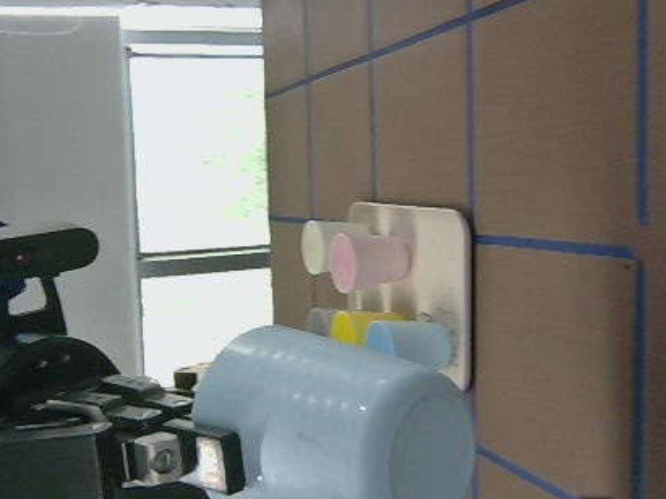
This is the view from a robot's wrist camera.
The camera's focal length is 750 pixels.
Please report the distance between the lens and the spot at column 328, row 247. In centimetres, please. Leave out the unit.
104.7

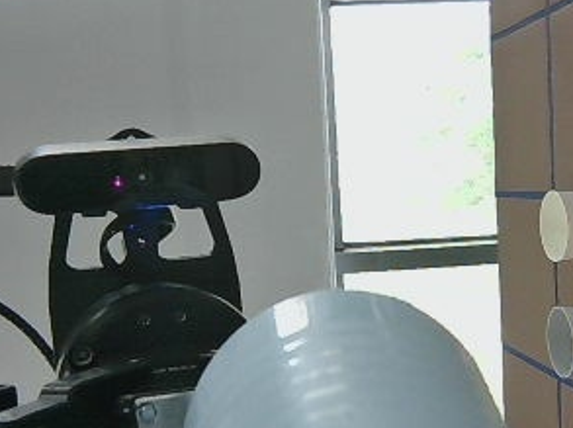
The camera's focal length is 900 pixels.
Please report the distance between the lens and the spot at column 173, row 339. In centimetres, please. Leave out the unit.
29.5

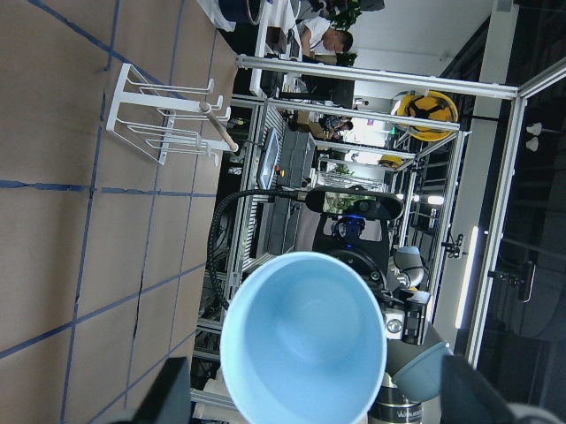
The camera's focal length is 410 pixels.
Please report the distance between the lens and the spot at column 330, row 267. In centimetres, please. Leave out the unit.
20.4

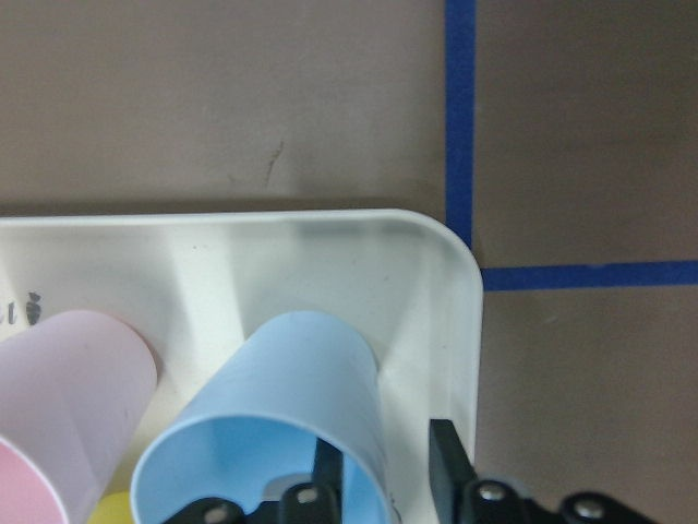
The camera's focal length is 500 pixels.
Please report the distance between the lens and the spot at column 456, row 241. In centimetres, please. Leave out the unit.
19.0

